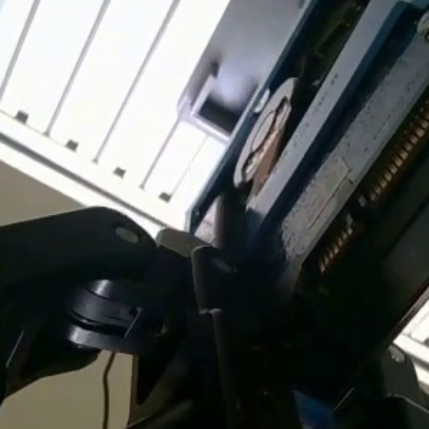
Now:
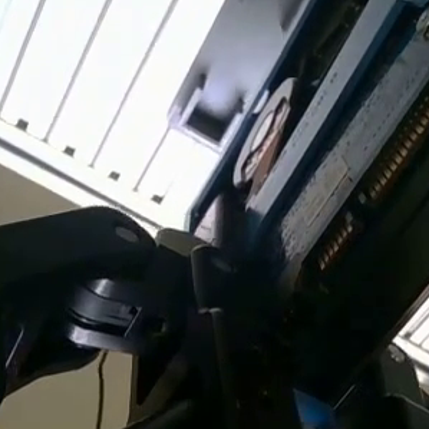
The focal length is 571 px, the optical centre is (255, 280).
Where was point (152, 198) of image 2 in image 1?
[160, 196]
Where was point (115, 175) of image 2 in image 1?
[120, 171]
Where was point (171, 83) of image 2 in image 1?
[181, 73]
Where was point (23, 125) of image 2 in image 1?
[23, 117]
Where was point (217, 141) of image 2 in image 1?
[229, 133]
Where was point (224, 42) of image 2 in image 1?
[238, 27]
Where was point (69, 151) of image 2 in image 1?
[72, 145]
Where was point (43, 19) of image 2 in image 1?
[45, 3]
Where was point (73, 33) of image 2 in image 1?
[77, 18]
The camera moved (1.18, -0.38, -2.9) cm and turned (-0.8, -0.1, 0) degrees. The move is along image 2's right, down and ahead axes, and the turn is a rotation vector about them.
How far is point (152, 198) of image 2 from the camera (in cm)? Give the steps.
In image 1: (160, 196)
Lens distortion: small
With the camera's turn undone = (160, 196) rotated by (0.8, 0.1, 0) degrees = (161, 188)
Shift in y = 188 − 198 = -10 px
Pixels from centre = 188 − 280 = -92 px
Depth = (focal length × move down − pixels from centre × move ahead) / shift = (571 × (-0.38) − (-92) × (-2.9)) / (-10) = (-216.98 − 266.8) / (-10) = -483.78 / (-10) = 48.4 cm
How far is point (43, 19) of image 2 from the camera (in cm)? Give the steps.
In image 1: (45, 3)
Lens distortion: too large to triangulate
Depth ≈ 40.8 cm
